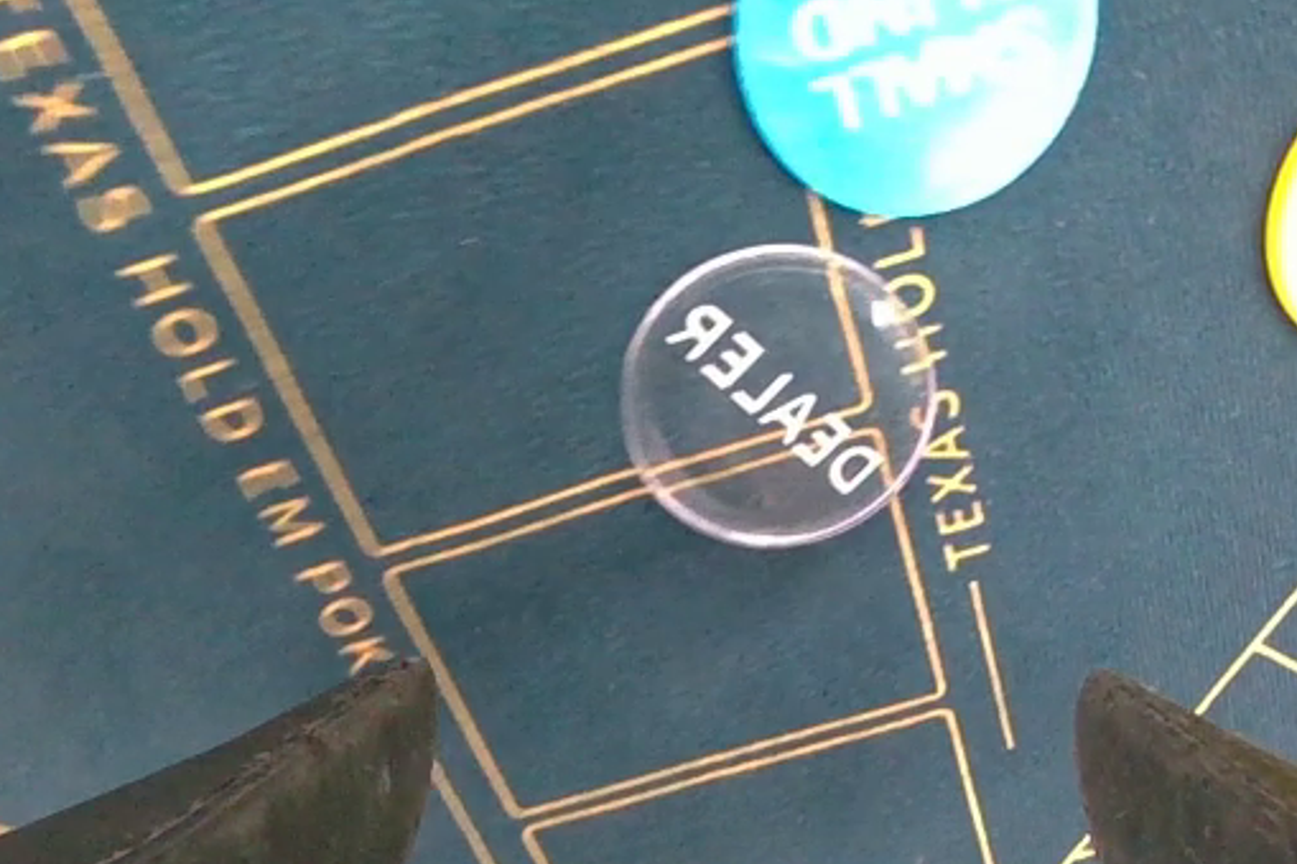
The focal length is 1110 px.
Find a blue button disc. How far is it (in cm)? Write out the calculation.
Position in the image: (910, 34)
Edge pixels: (740, 75), (1086, 75)
Apparent span = 1086 - 740 = 346 px
Physical span ≈ 4.9 cm
Distance = focal length × physical span / apparent span = 1110 × 4.9 / 346 = 15.7 cm
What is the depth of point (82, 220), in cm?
16.0
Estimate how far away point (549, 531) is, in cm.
19.0
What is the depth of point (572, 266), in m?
0.169
